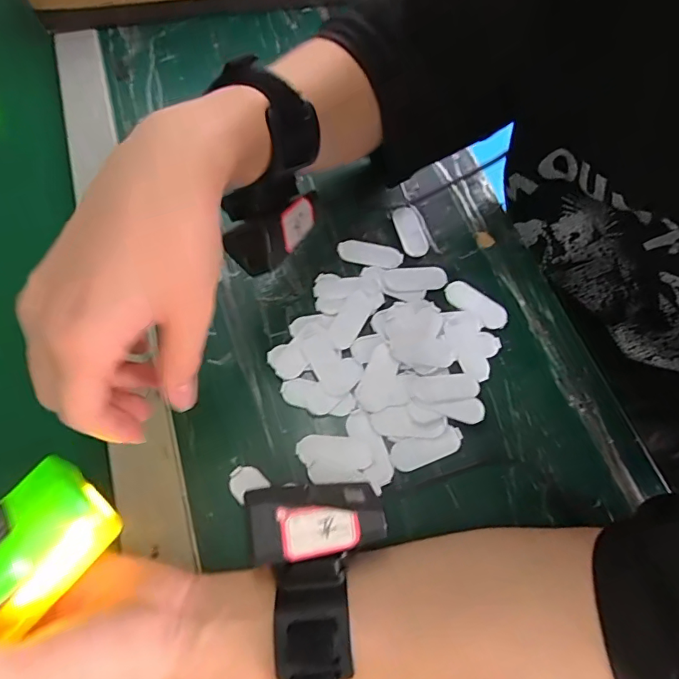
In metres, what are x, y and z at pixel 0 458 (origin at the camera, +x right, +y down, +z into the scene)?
(-0.423, 0.149, 0.592)

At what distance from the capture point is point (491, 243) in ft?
1.275

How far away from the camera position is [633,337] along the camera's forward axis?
1.192ft

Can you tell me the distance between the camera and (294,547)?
229mm

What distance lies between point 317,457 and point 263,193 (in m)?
0.163

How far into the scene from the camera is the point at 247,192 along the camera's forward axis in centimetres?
24.9

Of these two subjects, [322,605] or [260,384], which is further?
[260,384]

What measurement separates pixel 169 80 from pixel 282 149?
294 mm

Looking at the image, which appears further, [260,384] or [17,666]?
[260,384]

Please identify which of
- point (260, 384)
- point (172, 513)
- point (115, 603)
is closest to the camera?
point (115, 603)

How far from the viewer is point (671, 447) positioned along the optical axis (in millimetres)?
396

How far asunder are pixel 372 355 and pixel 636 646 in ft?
0.677

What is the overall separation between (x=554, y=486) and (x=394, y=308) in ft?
0.525

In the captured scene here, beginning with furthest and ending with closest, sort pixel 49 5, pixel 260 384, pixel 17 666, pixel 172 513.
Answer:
pixel 49 5, pixel 260 384, pixel 172 513, pixel 17 666

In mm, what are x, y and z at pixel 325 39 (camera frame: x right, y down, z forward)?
(-8, -180, 285)

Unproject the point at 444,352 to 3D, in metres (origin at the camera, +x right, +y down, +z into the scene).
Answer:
(0.075, 0.009, 0.337)

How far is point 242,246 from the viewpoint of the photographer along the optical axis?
262 mm

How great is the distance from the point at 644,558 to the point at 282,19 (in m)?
0.552

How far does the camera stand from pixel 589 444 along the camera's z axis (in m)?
0.322

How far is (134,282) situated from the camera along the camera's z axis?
18.7cm

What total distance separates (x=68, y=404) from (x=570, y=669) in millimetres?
253

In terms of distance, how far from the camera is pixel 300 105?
24.1 centimetres

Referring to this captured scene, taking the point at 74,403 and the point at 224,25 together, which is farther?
the point at 224,25
